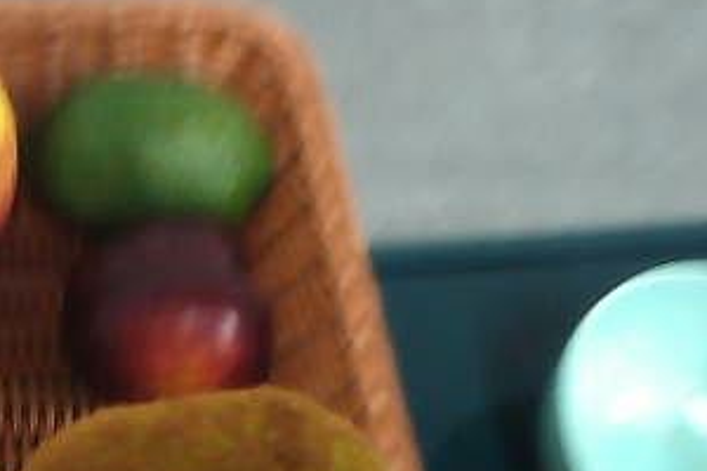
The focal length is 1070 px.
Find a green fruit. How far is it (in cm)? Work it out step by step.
Position in the image: (140, 147)
Opposite edges: (38, 153), (266, 145)
Size in pixels = sqrt((266 - 38)**2 + (153 - 145)**2) = 228 px
Actual size ~ 7.4 cm
Depth = focal length * actual size / size in pixels = 1070 * 7.4 / 228 = 34.7 cm
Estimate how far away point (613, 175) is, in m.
0.449
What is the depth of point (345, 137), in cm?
43.3
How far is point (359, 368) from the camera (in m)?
0.312
